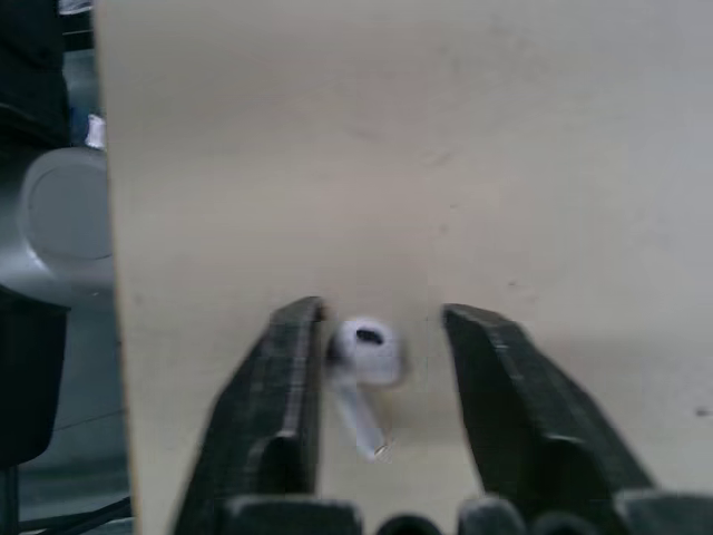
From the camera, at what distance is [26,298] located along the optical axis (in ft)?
0.82

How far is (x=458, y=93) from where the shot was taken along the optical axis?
10.9 centimetres

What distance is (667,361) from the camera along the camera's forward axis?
101 mm

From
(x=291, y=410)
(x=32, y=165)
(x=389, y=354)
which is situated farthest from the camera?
(x=32, y=165)

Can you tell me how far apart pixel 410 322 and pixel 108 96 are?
0.303 ft

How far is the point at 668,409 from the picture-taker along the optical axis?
10.0cm

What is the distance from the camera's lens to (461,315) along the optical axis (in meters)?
0.09

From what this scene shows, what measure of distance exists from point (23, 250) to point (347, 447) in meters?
0.23

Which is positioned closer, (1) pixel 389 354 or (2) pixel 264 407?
(2) pixel 264 407

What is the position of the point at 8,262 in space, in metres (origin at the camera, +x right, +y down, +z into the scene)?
(-0.190, -0.003, 0.234)

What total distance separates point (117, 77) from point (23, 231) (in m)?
0.17

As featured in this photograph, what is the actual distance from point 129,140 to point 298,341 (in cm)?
6.9

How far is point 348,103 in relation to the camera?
10.9 cm

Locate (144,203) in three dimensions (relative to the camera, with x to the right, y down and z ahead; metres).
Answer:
(-0.052, -0.016, 0.106)

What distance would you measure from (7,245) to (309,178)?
0.22m

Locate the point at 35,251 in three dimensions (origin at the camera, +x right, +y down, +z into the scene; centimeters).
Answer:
(-17.5, -0.9, 23.3)

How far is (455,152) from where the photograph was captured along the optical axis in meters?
0.11

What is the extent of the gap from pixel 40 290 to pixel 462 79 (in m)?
0.25

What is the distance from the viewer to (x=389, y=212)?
4.19 inches

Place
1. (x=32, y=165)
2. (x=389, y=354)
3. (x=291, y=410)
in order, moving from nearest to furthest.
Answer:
(x=291, y=410) → (x=389, y=354) → (x=32, y=165)

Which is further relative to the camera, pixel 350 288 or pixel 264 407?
pixel 350 288

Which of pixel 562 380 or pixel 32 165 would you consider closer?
pixel 562 380

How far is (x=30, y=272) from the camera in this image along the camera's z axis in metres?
0.24
